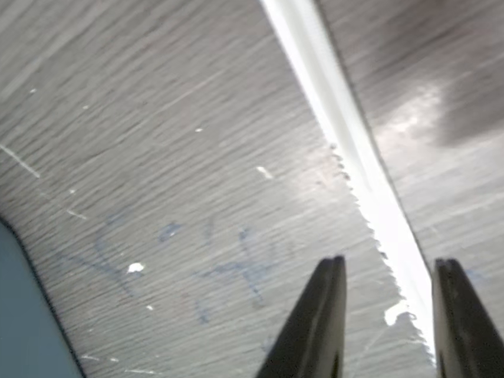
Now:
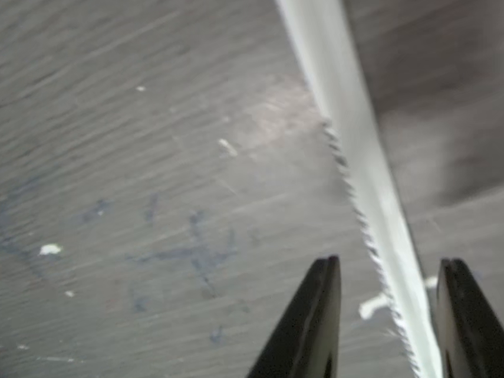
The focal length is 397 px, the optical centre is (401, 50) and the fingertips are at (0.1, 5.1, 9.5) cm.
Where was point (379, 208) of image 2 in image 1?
[386, 218]
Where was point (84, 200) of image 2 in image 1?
[160, 223]
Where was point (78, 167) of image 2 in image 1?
[156, 196]
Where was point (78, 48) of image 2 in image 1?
[155, 102]
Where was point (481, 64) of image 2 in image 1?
[449, 90]
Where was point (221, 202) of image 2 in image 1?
[262, 219]
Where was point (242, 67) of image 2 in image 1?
[270, 108]
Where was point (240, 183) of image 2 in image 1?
[276, 202]
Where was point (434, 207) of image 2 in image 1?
[433, 215]
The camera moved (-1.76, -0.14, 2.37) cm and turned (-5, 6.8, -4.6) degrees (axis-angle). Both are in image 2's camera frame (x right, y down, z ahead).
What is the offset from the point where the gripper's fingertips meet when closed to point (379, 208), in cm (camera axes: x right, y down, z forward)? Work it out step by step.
Same point in image 1: (386, 218)
Lens distortion: small
Without the rotation = (386, 218) rotated by (5, -6.8, 4.6) degrees = (328, 177)
Shift in x = 328 - 379 = -51 px
Pixels from centre = 328 - 401 = -73 px
Depth = (focal length * move right - pixels from centre * move ahead) / shift = (397 * (-1.76) - (-73) * 2.37) / (-51) = (-698.72 - (-173.01)) / (-51) = -525.71 / (-51) = 10.3 cm
Right of the camera ≈ -0.6 cm
Down from the camera ≈ 3.8 cm
Offset = (right, down, depth) - fingertips = (-0.6, 3.8, 10.3) - (0.1, 5.1, 9.5) = (-0.7, -1.3, 0.8) cm
Between the fingers? maybe
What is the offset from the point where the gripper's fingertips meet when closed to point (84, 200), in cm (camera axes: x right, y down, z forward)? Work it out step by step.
Same point in image 1: (160, 223)
Lens distortion: small, but non-square pixels can throw off triangulation
Depth ≈ 11.4 cm
Right of the camera ≈ -9.1 cm
Down from the camera ≈ 4.0 cm
Offset = (right, down, depth) - fingertips = (-9.1, 4.0, 11.4) - (0.1, 5.1, 9.5) = (-9.2, -1.1, 1.9) cm
Between the fingers? no
